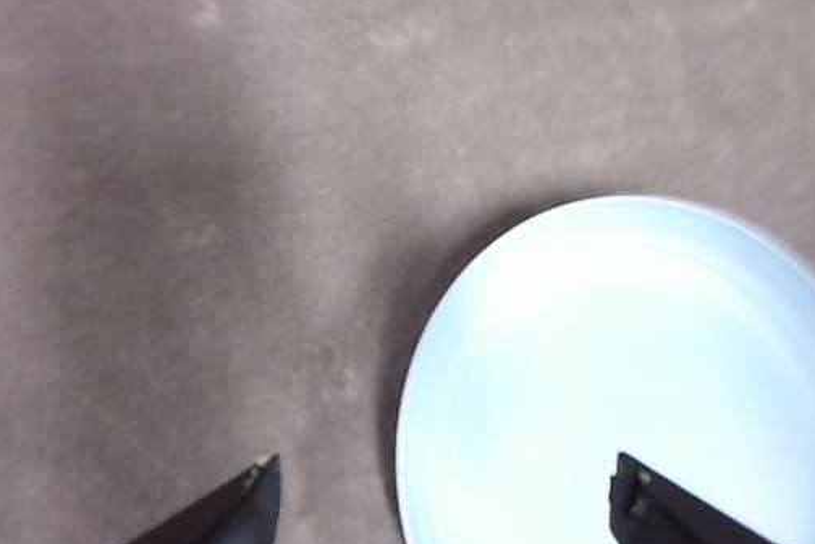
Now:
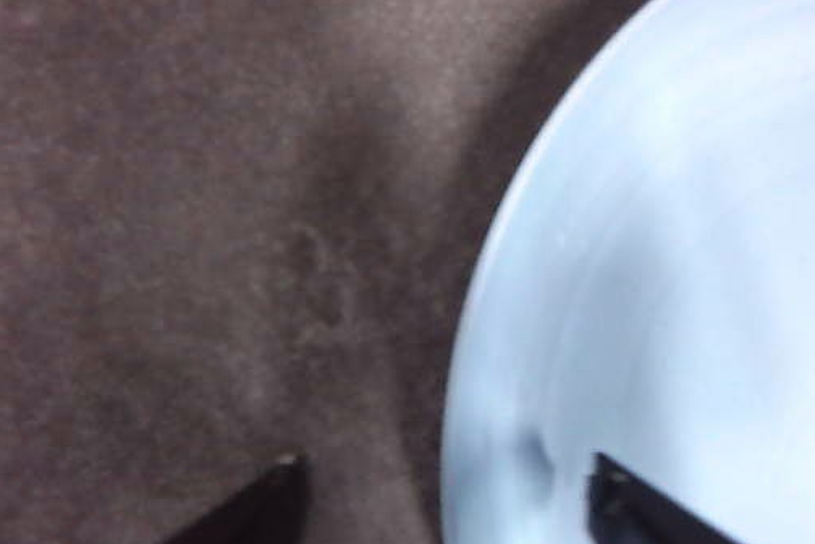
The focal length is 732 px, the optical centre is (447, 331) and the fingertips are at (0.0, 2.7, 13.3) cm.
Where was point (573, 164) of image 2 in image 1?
[461, 311]
